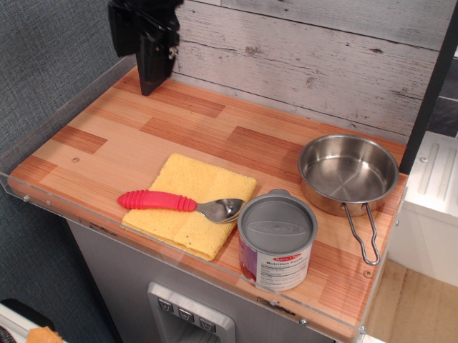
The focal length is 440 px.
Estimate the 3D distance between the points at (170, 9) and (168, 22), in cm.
2.3
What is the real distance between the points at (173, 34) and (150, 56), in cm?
3.0
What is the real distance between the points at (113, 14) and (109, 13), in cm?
0.7
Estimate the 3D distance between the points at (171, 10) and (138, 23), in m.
0.036
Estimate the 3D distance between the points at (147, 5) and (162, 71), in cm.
6.1
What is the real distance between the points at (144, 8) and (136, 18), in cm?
2.7
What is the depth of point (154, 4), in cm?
37.5
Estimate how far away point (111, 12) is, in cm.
40.6
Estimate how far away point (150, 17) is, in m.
0.365
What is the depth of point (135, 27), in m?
0.401
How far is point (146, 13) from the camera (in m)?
0.369
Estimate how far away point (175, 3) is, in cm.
38.9
